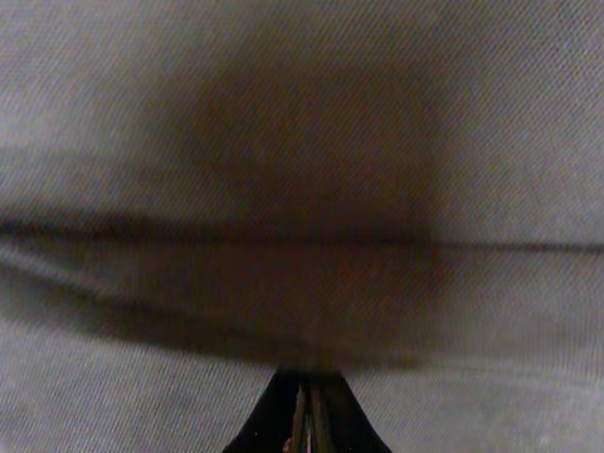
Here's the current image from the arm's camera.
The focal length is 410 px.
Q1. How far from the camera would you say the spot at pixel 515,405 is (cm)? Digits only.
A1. 9.4

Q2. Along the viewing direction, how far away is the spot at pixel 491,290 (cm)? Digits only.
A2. 8.6

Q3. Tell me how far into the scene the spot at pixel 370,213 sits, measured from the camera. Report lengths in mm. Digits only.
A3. 85

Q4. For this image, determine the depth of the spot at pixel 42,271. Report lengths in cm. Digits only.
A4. 9.2

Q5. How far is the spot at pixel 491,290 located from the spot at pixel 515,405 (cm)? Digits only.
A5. 3.1

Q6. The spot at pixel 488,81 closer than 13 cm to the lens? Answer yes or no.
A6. Yes

